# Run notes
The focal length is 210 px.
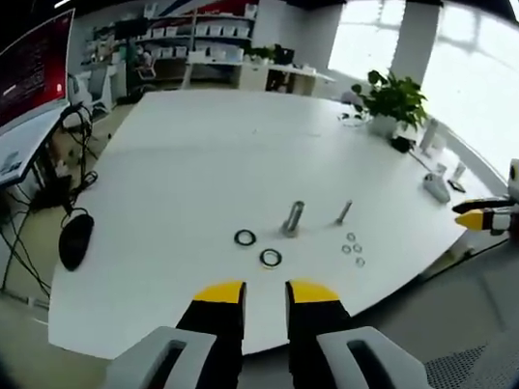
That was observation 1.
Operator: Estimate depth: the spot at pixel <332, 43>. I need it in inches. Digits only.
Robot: 125.3
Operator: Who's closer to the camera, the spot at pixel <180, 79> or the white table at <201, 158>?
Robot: white table at <201, 158>
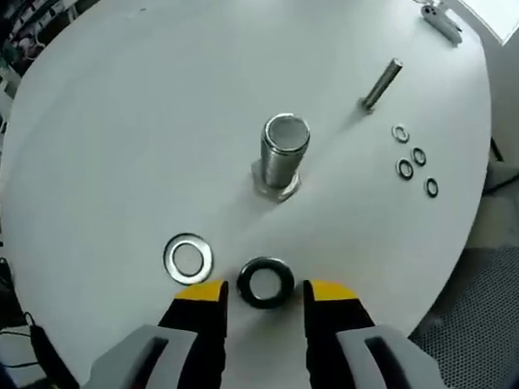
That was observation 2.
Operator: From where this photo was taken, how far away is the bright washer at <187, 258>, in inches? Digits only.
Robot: 5.1
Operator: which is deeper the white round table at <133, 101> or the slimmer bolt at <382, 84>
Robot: white round table
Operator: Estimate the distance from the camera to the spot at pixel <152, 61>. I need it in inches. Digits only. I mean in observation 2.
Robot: 6.8
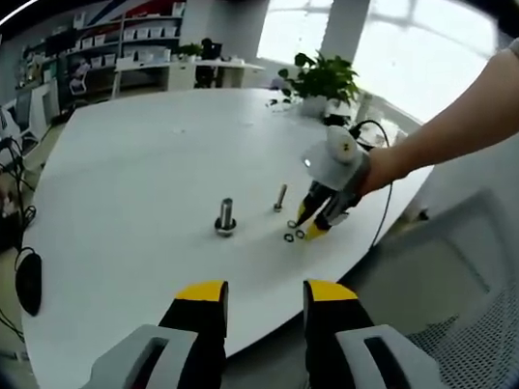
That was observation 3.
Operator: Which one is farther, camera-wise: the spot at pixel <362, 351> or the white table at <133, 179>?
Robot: white table at <133, 179>
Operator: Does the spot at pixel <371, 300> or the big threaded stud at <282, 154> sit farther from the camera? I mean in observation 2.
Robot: spot at pixel <371, 300>
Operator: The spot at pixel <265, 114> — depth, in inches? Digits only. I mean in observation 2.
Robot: 6.0
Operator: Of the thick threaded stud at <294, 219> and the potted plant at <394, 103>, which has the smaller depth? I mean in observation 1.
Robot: thick threaded stud
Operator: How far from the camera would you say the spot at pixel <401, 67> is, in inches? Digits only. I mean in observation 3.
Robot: 71.1
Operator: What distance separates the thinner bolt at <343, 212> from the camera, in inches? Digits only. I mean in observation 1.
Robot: 14.4
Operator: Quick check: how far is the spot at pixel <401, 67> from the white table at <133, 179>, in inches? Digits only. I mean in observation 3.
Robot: 118.8
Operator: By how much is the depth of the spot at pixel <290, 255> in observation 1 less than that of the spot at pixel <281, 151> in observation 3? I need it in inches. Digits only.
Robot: 11.6
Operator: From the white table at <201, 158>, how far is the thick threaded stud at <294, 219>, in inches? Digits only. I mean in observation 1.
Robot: 11.4
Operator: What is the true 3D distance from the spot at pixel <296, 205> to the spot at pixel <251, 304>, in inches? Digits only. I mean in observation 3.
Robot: 9.3
